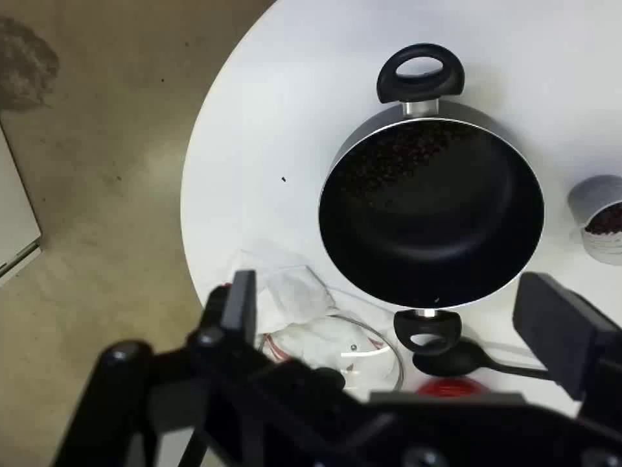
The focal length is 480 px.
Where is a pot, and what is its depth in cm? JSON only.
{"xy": [433, 202], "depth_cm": 64.3}
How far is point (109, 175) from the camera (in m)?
1.731
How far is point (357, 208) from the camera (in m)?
0.669
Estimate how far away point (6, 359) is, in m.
2.477
